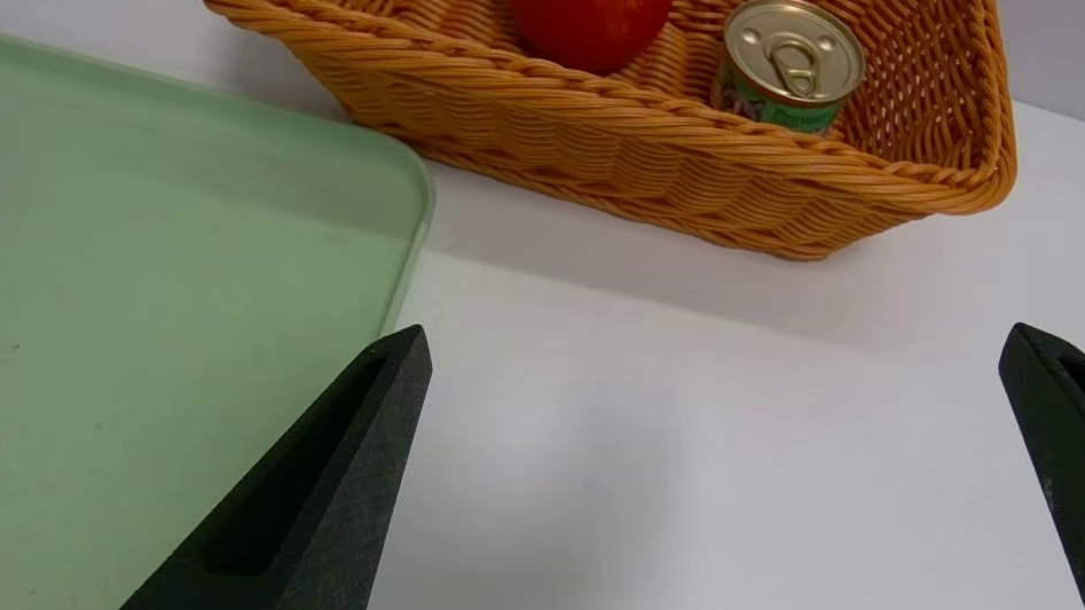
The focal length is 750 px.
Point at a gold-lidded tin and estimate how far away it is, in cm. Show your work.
Pixel: (793, 68)
Endpoints: (724, 47), (861, 80)
Size in pixels = sqrt((861 - 724)**2 + (80 - 47)**2) = 141 px
Actual size ~ 6.4 cm
Depth = focal length * actual size / size in pixels = 750 * 6.4 / 141 = 34.0 cm
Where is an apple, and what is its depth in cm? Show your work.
Pixel: (589, 7)
Endpoints: (516, 17), (666, 17)
Size in pixels = 666 - 516 = 150 px
Actual size ~ 6.6 cm
Depth = focal length * actual size / size in pixels = 750 * 6.6 / 150 = 33.0 cm
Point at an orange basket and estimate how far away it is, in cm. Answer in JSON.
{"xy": [610, 167], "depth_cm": 29.7}
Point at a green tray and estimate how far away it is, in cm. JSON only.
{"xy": [166, 228], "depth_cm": 27.8}
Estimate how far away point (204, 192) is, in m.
0.29
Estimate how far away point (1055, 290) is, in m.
0.38
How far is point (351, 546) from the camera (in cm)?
8.6
